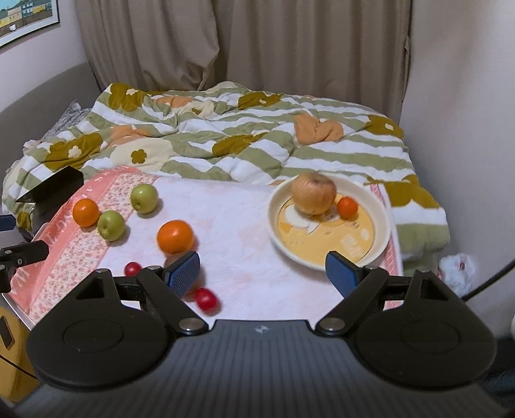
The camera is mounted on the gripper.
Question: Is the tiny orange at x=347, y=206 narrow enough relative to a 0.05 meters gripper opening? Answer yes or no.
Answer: yes

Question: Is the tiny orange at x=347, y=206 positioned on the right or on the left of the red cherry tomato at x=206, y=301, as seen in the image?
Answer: right

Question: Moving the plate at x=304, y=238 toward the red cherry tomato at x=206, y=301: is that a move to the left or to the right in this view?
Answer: left

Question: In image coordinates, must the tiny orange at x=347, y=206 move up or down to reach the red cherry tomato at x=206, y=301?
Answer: down

